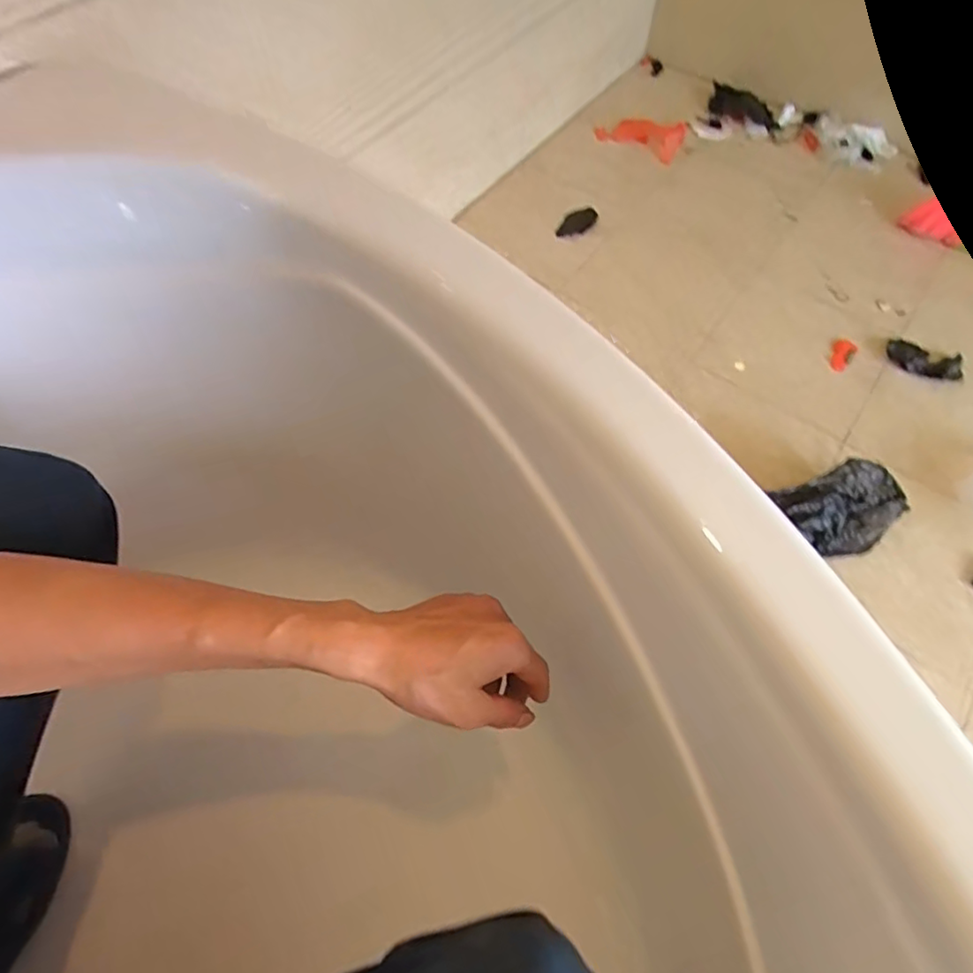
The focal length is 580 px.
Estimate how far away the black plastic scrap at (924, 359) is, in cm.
107.8
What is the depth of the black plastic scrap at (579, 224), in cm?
125.3
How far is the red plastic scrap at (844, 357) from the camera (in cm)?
108.2
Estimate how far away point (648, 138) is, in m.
1.36
